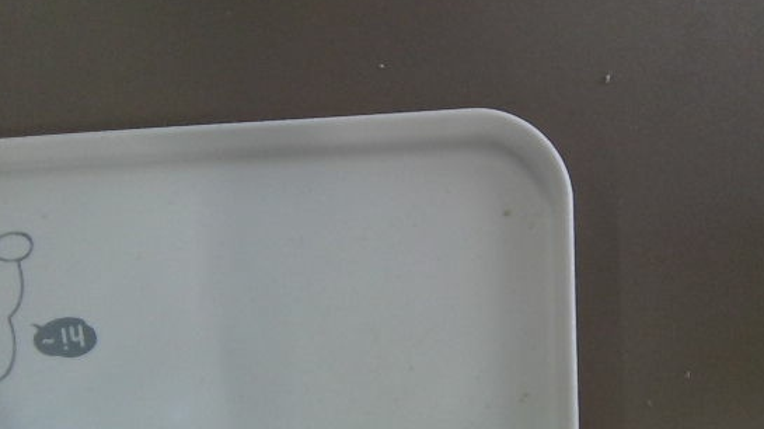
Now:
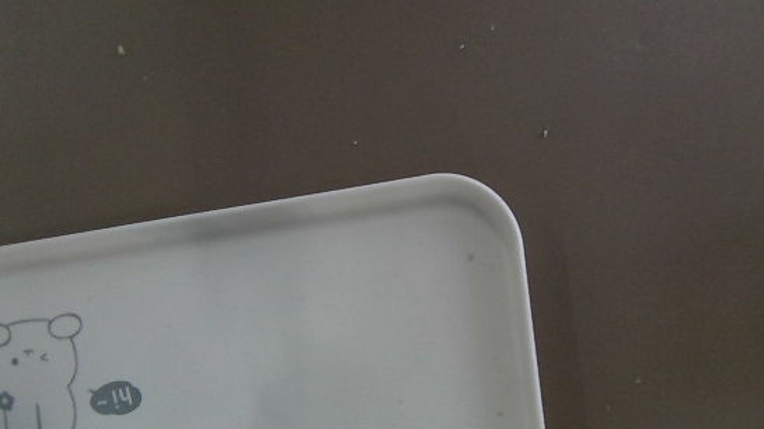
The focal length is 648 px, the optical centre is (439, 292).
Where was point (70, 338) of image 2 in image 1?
[18, 262]
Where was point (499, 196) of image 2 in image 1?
[550, 142]
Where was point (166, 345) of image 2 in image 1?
[132, 281]
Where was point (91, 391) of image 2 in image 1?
[36, 327]
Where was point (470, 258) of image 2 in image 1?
[507, 213]
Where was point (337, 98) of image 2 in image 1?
[367, 9]
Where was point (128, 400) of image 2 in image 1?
[80, 341]
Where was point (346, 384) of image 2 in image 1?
[345, 347]
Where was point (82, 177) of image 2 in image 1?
[50, 72]
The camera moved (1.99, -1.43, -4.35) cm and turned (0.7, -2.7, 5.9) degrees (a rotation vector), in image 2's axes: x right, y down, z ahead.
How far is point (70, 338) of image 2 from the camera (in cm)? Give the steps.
Same point in image 1: (18, 262)
Lens distortion: small
Corrected for the turn = (18, 262) rotated by (-0.7, 2.7, -5.9) degrees = (60, 311)
Disparity in y = 311 - 338 = -27 px
Pixels from centre = 311 - 292 = 19 px
Depth = (focal length * move down - pixels from centre * move ahead) / disparity = (648 * (-1.43) - 19 * (-4.35)) / (-27) = (-926.64 - (-82.65)) / (-27) = -843.99 / (-27) = 31.3 cm
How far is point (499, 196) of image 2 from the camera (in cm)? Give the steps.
Same point in image 1: (550, 142)
Lens distortion: small
Corrected for the turn = (550, 142) rotated by (-0.7, 2.7, -5.9) degrees = (566, 137)
Disparity in x = 566 - 499 = 67 px
Pixels from centre = 566 - 439 = 127 px
Depth = (focal length * move right - pixels from centre * move ahead) / disparity = (648 * 1.99 - 127 * (-4.35)) / 67 = (1289.52 - (-552.45)) / 67 = 1841.97 / 67 = 27.5 cm
